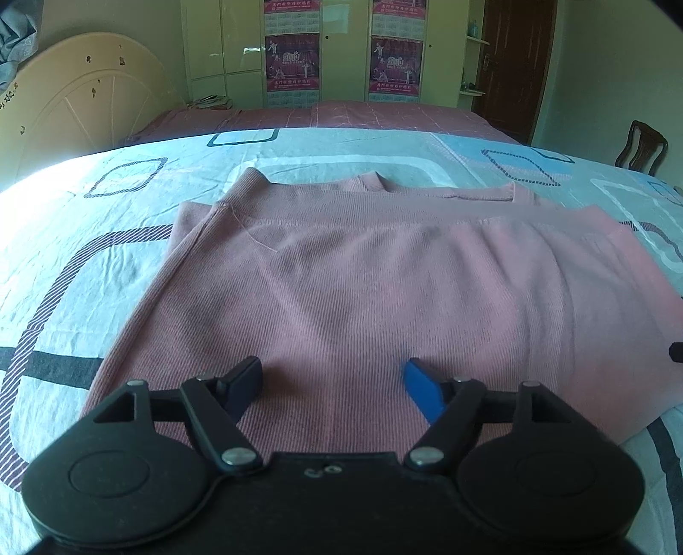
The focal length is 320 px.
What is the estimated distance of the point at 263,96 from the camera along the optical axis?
2.007 metres

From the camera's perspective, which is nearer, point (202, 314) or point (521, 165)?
point (202, 314)

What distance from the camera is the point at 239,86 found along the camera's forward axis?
193.2 cm

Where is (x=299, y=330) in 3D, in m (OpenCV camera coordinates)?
(-0.019, 0.023, 0.178)

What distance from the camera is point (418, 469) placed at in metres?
0.056

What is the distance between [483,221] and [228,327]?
216mm

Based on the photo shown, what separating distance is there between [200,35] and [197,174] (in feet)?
7.394

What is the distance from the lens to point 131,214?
0.279 metres

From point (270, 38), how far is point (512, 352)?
2432mm

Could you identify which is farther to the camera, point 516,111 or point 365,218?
point 516,111

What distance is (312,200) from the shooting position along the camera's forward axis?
27.8cm

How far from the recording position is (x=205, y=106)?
1813 millimetres

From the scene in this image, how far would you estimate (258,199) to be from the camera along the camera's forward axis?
26.4 centimetres

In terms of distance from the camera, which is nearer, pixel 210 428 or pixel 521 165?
pixel 210 428

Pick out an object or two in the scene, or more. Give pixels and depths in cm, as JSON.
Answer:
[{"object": "pink ribbed knit sweater", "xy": [384, 290], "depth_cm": 19.7}]

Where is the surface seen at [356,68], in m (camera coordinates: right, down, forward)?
(0.161, -1.614, 1.901)

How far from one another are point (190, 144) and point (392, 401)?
469 mm

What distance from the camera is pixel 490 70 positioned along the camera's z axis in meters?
2.220
